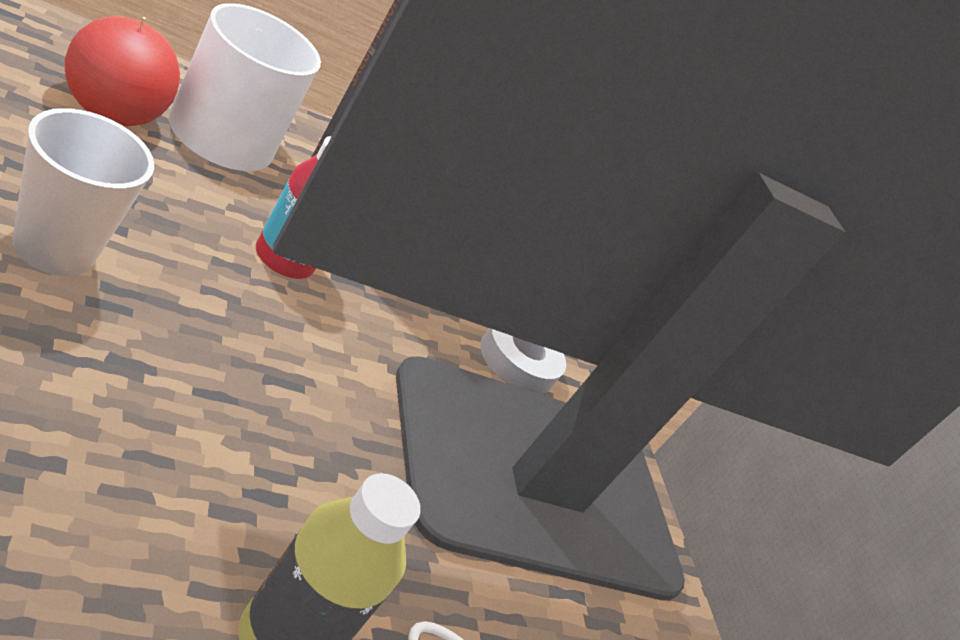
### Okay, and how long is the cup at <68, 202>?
10.1 centimeters

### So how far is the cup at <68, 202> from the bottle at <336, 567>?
28.0 centimeters

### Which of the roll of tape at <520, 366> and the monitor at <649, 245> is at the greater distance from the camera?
the roll of tape

